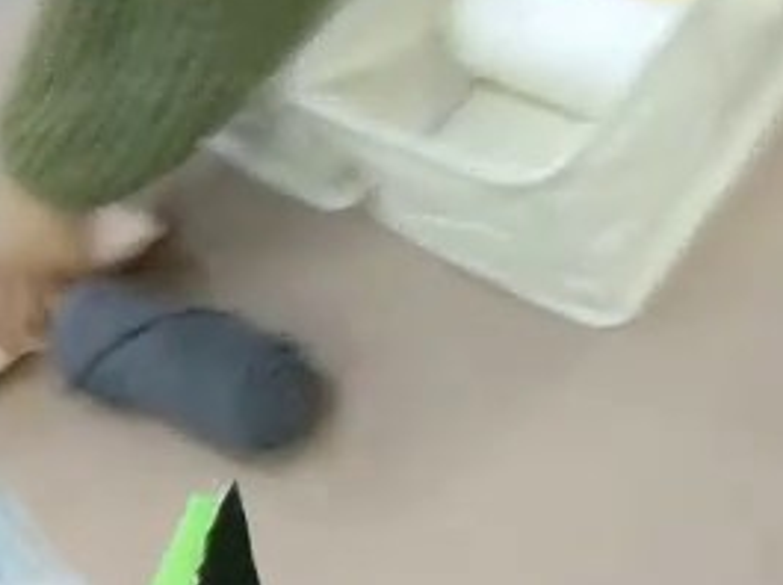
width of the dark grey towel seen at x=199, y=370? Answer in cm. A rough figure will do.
7 centimetres
